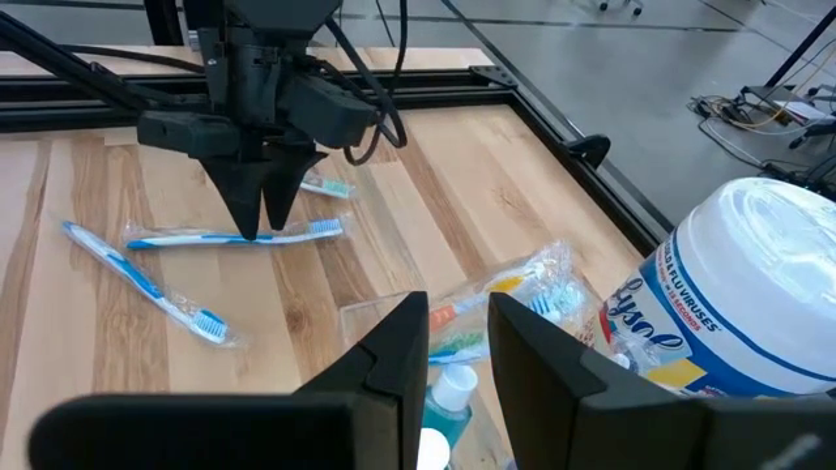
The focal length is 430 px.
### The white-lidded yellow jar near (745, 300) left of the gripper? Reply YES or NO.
NO

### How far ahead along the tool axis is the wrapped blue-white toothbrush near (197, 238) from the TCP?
Estimated 25.9 cm.

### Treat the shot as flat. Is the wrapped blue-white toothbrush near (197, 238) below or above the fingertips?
In the shot, the wrapped blue-white toothbrush near (197, 238) is above the fingertips.

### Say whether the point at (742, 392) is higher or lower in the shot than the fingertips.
The point at (742, 392) is lower in the shot.

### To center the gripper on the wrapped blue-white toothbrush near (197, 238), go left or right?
My answer: left.

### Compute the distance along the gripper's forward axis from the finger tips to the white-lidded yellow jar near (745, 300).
It's 7.8 cm.

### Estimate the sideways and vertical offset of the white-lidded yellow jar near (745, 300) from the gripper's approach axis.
In gripper coordinates, pointing the fingers straight at the white-lidded yellow jar near (745, 300) calls for a shift of 14.2 cm to the right and 4.1 cm down.

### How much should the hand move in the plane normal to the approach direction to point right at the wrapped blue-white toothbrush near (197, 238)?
Move the gripper 20.9 cm to the left and 7.9 cm down.

